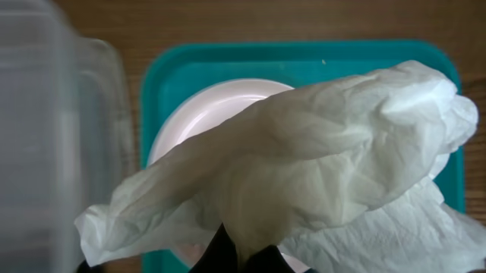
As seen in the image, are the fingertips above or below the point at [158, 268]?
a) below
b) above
b) above
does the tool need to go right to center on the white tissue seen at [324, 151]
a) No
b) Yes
b) Yes
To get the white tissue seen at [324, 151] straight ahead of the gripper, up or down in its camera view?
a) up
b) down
a) up
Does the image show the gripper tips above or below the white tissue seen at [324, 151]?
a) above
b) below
b) below
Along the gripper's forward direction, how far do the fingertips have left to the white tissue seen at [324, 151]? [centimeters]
1.8 cm
